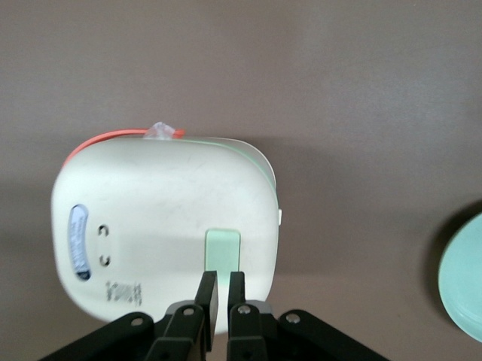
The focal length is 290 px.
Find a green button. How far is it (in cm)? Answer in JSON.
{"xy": [223, 252], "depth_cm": 21.7}
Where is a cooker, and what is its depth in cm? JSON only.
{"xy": [166, 218], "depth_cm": 21.6}
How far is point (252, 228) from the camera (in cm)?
21.5
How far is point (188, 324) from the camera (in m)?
0.103
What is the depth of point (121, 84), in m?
0.391
